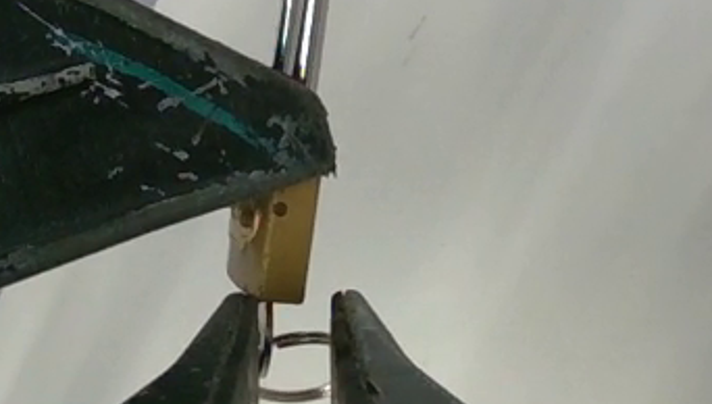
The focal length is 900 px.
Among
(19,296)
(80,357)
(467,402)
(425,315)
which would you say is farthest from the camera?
(19,296)

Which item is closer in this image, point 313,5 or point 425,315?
point 313,5

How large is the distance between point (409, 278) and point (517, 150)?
6.8 centimetres

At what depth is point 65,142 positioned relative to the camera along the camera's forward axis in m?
0.122

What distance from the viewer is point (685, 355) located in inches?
10.76

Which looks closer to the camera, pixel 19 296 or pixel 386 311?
pixel 386 311

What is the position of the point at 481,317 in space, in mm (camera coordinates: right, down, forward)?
(46, 43, 336)

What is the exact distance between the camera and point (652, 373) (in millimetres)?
279

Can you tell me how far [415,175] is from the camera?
0.396m

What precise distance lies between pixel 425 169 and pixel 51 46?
28.2cm

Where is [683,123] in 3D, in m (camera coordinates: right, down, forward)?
(0.109, -0.026, 0.307)

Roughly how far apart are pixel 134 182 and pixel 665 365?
0.665 feet

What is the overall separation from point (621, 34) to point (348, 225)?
0.477ft

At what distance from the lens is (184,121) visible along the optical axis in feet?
0.419

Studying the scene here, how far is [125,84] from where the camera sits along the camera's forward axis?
12.4 centimetres

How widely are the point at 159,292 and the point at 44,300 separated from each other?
162 mm

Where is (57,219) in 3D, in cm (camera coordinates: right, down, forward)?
(-4.2, 0.2, 12.2)

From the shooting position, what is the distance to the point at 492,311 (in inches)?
13.15

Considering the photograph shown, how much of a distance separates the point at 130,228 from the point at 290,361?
288mm

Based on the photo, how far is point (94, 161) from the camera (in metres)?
0.124

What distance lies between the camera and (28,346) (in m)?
0.620

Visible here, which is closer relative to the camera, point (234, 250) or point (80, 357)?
point (234, 250)

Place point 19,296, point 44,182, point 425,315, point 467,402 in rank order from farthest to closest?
point 19,296 → point 425,315 → point 467,402 → point 44,182
